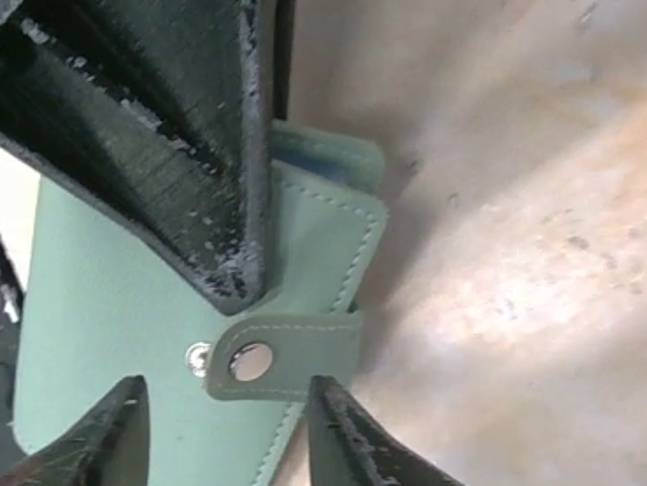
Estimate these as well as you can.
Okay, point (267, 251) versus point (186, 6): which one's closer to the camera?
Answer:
point (186, 6)
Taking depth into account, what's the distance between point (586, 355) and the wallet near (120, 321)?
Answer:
4.2 inches
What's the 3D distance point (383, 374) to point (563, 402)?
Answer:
1.6 inches
